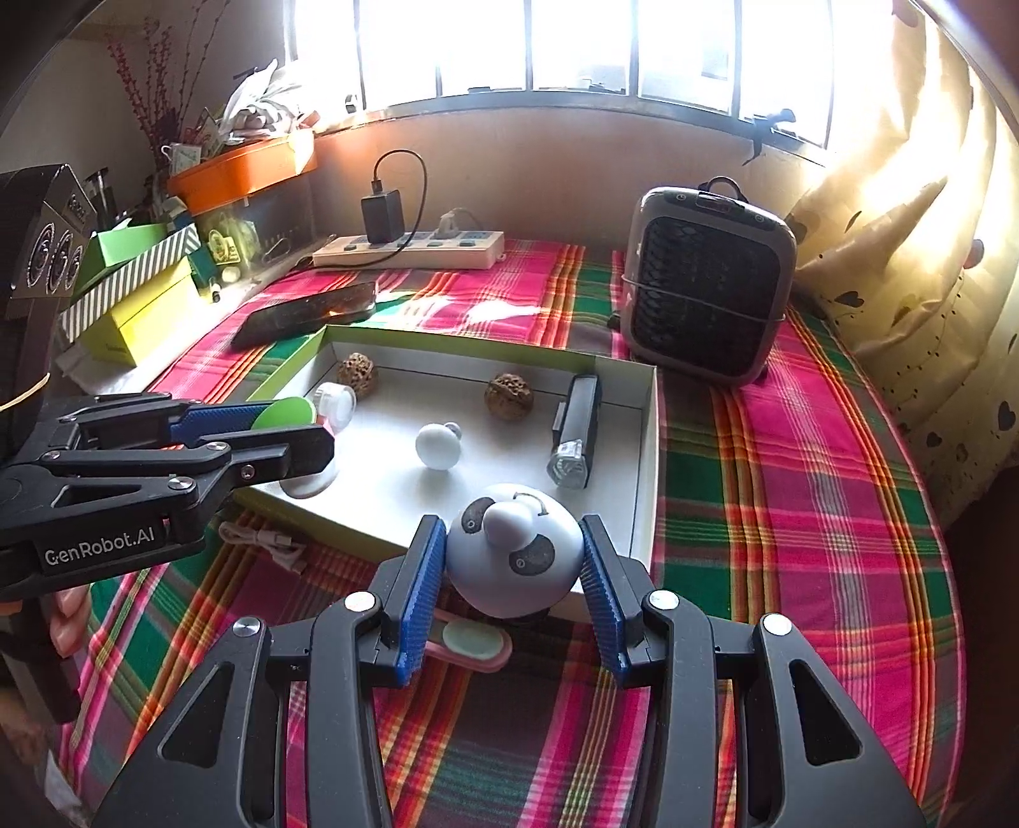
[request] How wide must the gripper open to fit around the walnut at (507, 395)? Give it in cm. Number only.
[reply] 2.9
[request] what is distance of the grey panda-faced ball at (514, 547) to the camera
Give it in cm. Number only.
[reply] 10.4
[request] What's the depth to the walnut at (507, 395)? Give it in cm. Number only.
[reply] 22.6
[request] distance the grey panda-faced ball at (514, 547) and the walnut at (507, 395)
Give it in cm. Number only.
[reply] 13.3
